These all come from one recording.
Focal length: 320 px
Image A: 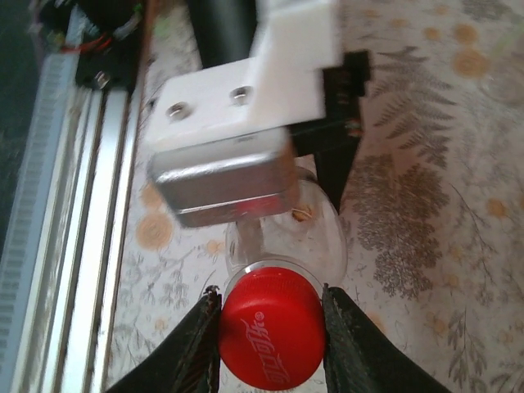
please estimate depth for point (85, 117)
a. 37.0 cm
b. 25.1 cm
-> a.
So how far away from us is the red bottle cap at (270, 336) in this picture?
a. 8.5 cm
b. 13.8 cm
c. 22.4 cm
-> a.
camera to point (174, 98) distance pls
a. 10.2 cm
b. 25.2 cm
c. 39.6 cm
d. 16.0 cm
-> a.
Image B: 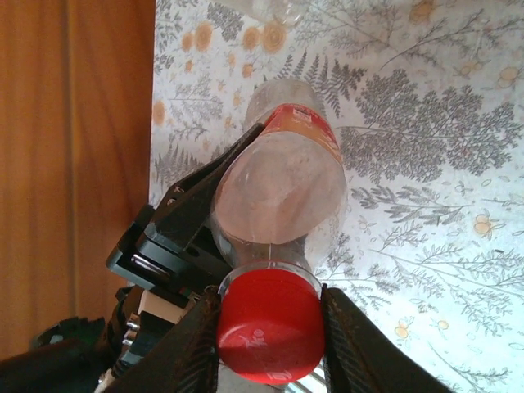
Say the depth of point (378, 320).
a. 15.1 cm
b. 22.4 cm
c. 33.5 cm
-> c.
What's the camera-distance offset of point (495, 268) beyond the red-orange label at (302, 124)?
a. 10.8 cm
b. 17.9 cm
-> a.
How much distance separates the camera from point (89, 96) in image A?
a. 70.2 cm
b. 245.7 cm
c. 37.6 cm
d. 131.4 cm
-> c.
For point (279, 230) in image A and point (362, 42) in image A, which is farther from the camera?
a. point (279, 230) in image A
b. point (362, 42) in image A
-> b.
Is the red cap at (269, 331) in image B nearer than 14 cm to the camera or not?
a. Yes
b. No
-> a.
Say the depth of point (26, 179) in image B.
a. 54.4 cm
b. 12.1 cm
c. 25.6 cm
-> a.
